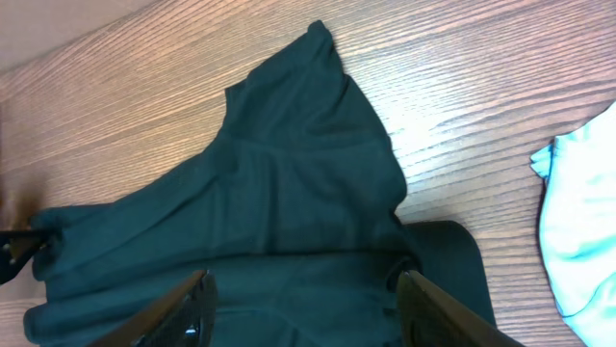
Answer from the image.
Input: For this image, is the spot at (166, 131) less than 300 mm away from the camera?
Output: No
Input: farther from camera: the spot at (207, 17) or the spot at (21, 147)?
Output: spot at (21, 147)
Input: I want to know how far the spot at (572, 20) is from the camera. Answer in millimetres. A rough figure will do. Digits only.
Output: 281
